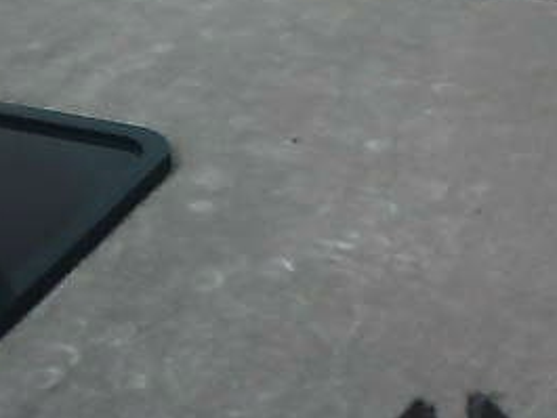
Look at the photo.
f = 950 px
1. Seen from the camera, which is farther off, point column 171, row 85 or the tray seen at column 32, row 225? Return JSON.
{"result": "point column 171, row 85"}
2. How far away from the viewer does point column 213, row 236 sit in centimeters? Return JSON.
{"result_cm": 41}
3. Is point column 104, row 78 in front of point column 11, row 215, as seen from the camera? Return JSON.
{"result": false}
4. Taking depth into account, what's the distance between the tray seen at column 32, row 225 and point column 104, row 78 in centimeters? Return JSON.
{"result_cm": 15}
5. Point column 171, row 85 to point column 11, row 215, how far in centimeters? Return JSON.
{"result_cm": 15}
